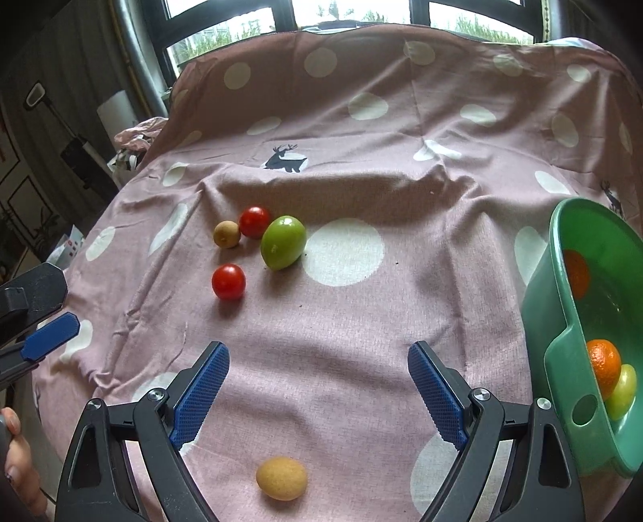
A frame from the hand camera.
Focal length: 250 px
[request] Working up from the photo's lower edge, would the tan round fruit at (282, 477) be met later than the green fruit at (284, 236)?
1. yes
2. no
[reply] 2. no
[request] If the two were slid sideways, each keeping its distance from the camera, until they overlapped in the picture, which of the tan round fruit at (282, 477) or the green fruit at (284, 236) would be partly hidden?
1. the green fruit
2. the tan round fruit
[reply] 1. the green fruit
